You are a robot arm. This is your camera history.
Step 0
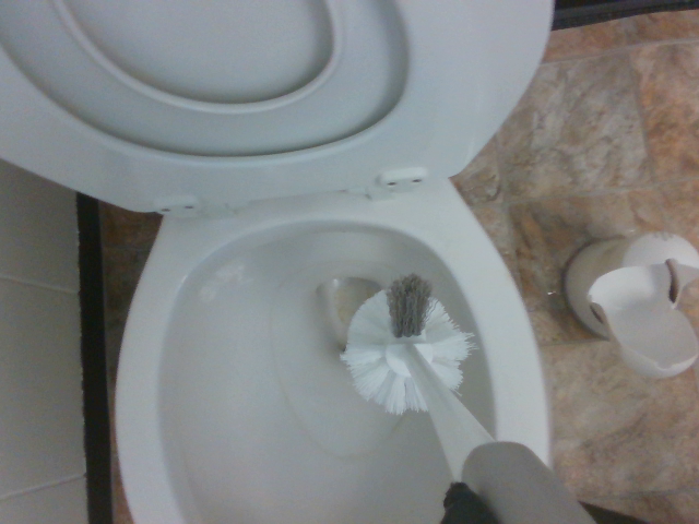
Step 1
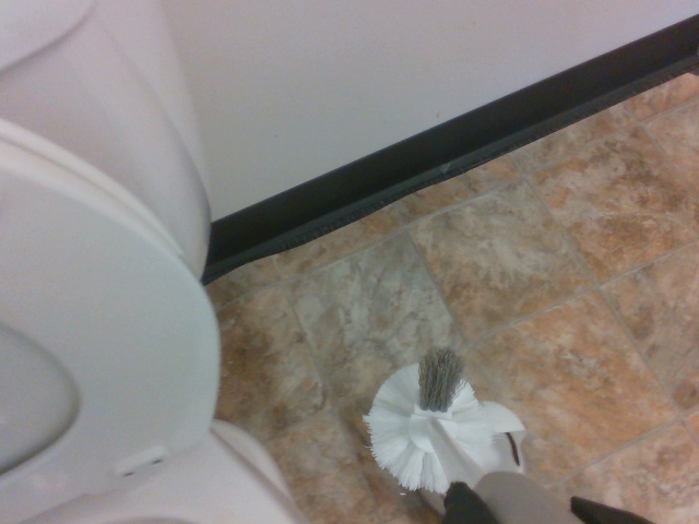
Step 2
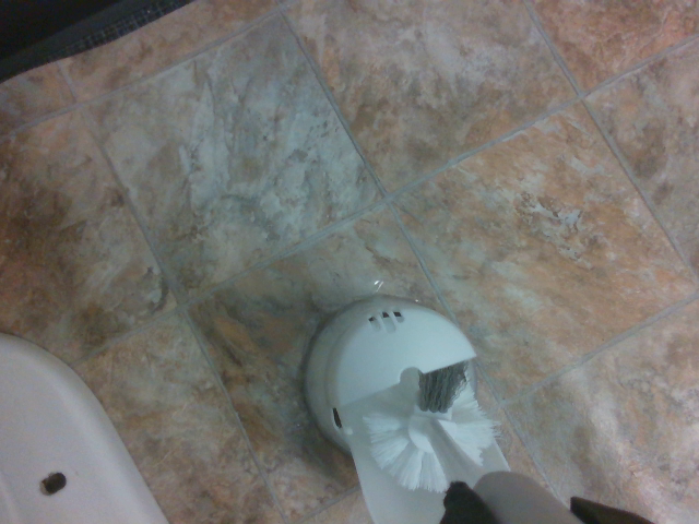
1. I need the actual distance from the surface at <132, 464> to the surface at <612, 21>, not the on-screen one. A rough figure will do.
57 centimetres
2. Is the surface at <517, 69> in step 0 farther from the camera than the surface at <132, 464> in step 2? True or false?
false
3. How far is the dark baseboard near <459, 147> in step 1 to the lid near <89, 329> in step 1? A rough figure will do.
76 centimetres
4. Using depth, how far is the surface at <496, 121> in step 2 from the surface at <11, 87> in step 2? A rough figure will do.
43 centimetres
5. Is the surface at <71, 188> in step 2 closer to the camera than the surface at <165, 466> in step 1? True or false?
false
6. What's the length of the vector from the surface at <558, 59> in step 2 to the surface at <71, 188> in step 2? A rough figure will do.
45 centimetres
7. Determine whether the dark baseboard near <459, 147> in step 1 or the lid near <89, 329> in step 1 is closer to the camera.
the lid
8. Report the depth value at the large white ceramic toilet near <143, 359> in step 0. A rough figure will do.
57 centimetres
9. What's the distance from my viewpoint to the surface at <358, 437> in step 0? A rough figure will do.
70 centimetres
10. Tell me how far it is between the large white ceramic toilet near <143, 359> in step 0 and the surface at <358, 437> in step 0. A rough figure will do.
25 centimetres
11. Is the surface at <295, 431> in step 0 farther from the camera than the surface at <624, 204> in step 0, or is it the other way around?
the surface at <624, 204> in step 0
